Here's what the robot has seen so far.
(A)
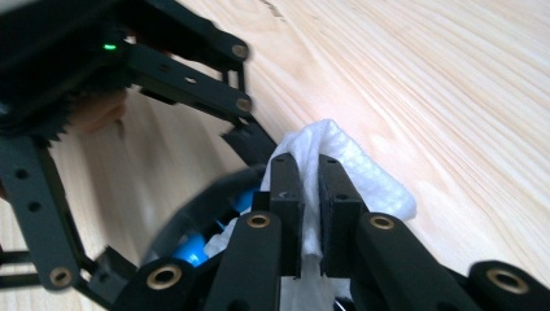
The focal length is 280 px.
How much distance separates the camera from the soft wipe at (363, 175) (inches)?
approximately 3.8 inches

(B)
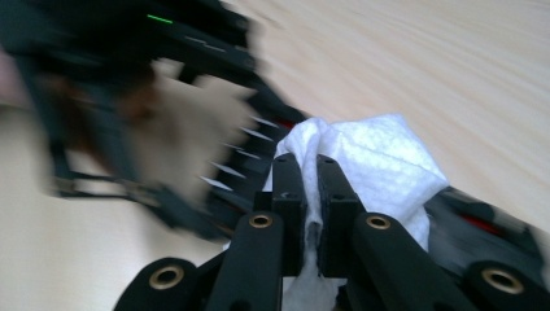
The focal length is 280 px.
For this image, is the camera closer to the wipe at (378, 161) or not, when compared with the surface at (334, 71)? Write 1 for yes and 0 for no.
1

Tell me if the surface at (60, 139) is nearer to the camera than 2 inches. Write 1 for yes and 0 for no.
0

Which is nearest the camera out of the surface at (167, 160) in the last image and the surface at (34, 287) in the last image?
the surface at (34, 287) in the last image

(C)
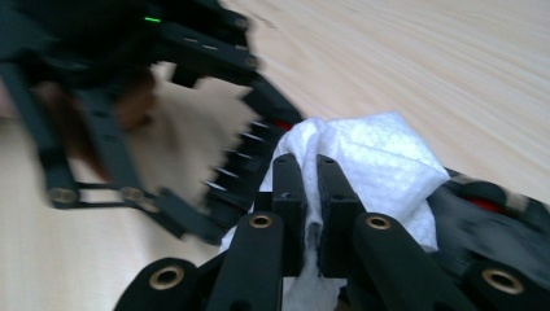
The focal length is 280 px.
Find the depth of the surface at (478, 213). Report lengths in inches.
approximately 3.6 inches

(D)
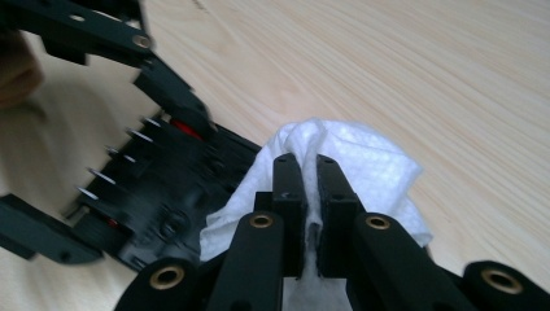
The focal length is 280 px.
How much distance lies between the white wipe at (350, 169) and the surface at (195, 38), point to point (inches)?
approximately 7.6 inches

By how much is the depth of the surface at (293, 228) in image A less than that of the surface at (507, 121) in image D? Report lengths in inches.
4.7 inches

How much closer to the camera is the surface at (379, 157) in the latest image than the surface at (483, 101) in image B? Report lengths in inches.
4.1 inches

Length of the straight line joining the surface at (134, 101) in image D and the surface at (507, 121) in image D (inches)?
approximately 10.0 inches

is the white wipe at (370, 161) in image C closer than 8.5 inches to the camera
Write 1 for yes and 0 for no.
1

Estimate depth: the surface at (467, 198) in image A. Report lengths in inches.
approximately 5.5 inches

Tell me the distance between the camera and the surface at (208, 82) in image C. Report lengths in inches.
approximately 9.1 inches

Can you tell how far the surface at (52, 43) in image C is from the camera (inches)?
approximately 4.2 inches

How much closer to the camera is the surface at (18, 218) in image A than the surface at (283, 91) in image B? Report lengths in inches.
5.3 inches

